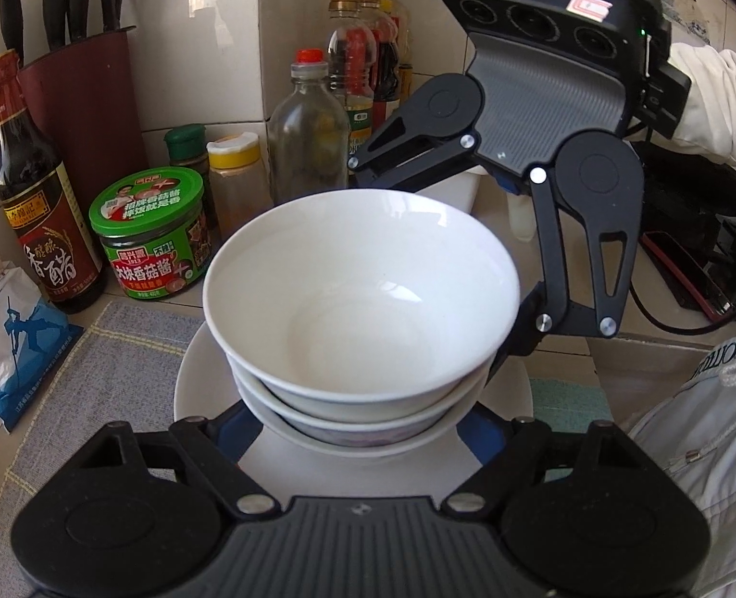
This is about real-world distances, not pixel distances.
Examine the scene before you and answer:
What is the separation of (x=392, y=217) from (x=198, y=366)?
0.12 meters

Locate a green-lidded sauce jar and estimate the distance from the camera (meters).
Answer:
(153, 231), 0.229 meters

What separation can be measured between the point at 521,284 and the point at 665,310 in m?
0.19

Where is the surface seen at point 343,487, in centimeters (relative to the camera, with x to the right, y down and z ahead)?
(-1.2, 9.5, 16.3)

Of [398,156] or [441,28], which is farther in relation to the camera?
[441,28]

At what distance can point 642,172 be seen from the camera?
0.358ft

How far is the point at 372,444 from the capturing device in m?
0.10

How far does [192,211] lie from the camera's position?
0.26 meters

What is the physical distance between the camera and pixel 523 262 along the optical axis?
1.087 ft

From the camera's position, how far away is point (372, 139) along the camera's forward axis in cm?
19.0

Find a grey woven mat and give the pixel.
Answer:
[100,356]

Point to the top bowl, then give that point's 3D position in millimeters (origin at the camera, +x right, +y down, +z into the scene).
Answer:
(360, 299), at (-3, 0, 164)

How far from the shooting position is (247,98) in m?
0.29

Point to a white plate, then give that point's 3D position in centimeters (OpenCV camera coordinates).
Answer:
[196,390], at (-8.8, 4.7, 16.6)

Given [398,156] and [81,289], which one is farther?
[81,289]

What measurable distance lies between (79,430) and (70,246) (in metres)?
0.15

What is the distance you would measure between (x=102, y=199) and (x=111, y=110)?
0.09 metres

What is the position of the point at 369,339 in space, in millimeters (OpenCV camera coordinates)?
(1, 17, 150)

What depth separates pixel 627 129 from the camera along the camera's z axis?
115 millimetres

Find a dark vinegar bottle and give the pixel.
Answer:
(33, 198)

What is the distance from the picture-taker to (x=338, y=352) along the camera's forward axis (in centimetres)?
14.4

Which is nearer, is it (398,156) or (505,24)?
(505,24)
